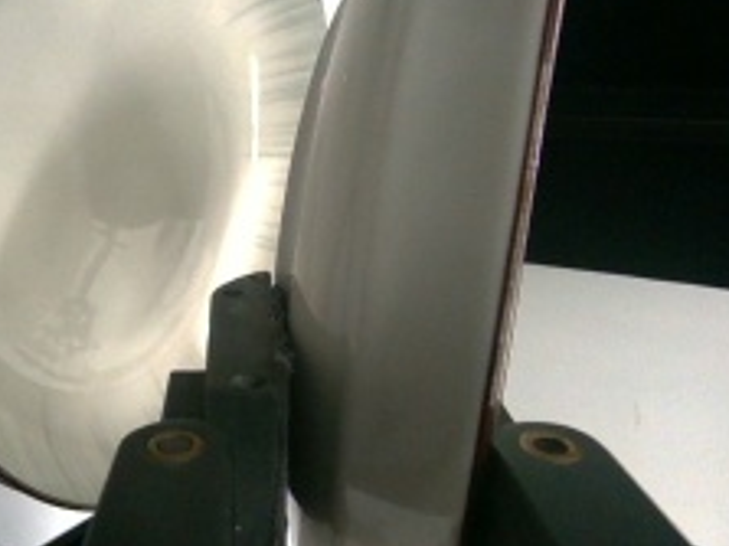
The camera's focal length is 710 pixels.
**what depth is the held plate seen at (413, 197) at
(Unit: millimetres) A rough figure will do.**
In this image, the depth of the held plate seen at (413, 197) is roughly 71 mm.

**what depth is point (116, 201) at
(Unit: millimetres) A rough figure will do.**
In this image, the depth of point (116, 201) is roughly 200 mm.

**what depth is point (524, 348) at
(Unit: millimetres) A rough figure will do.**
In this image, the depth of point (524, 348) is roughly 1776 mm.

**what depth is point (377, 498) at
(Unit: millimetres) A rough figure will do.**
In this image, the depth of point (377, 498) is roughly 77 mm.

